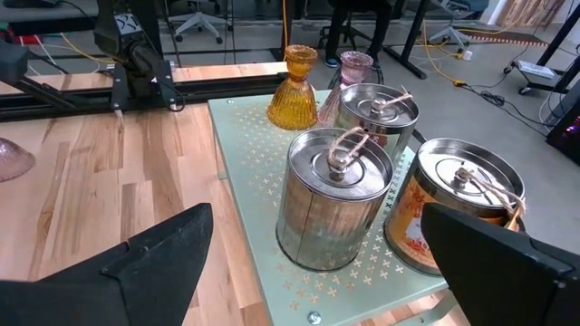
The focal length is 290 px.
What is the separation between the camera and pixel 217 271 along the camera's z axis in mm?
384

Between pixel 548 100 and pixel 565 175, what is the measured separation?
3.822ft

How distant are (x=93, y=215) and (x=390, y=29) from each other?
3.91 metres

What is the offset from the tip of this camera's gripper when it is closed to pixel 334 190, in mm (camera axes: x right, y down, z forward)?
(15, -1, 80)

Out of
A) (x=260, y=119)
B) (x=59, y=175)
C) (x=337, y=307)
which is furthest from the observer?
(x=59, y=175)

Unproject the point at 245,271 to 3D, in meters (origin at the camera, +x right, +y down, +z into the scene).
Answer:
(-0.067, 0.143, 0.388)

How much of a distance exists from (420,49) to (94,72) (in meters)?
3.70

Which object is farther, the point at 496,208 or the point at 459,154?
the point at 459,154

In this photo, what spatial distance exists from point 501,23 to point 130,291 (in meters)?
5.25

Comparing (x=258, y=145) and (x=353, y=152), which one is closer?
(x=353, y=152)

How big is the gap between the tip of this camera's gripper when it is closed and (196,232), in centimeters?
4.5

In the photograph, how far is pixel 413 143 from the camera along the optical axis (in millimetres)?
2134

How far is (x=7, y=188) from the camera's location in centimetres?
43.9

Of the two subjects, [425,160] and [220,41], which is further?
[220,41]

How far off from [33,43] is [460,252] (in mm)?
3502

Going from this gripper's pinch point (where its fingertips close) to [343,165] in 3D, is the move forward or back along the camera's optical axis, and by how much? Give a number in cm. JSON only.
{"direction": "forward", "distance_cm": 9.6}

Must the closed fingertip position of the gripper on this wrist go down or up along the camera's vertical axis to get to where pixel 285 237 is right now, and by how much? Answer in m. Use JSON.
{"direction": "down", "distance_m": 0.041}

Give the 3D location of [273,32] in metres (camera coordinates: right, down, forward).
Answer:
(-0.261, -1.522, 3.388)

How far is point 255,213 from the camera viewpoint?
0.27 meters

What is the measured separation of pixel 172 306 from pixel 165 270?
1.2 centimetres

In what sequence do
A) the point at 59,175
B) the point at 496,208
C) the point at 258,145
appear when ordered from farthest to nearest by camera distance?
the point at 59,175, the point at 258,145, the point at 496,208

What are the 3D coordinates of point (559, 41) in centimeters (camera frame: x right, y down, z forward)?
(260.9, -121.0, 287.9)

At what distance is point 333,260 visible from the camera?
0.23m

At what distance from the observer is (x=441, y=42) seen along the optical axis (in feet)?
11.79

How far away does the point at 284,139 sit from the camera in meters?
0.36

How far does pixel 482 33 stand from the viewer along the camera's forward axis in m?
3.79

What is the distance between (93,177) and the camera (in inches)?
18.68
